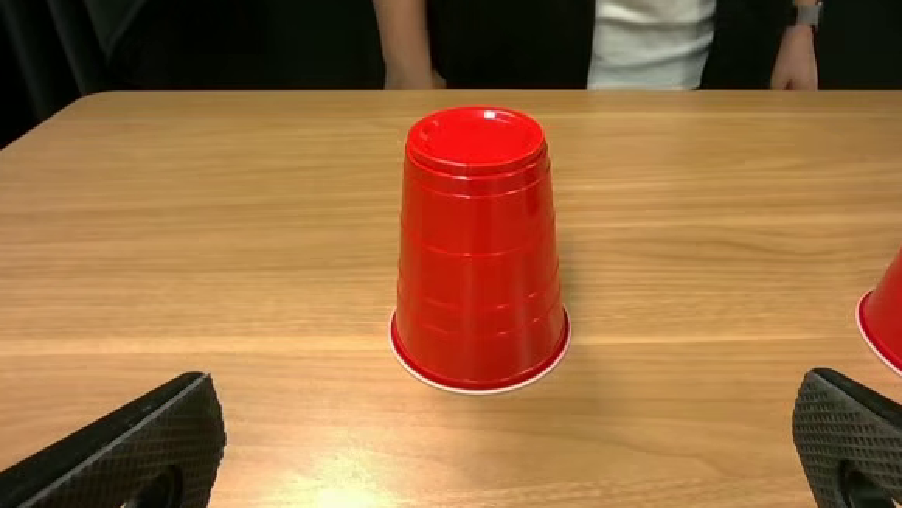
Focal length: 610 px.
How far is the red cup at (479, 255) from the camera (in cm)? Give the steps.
Physical span ≈ 13.5 cm
Endpoints: (479, 107), (479, 392)
Span in the image = 392 - 107 = 285 px
Depth = focal length · physical span / span in the image = 610 · 13.5 / 285 = 28.9 cm
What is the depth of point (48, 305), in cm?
33.5
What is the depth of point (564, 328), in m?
0.319
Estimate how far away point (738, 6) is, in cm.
61.6
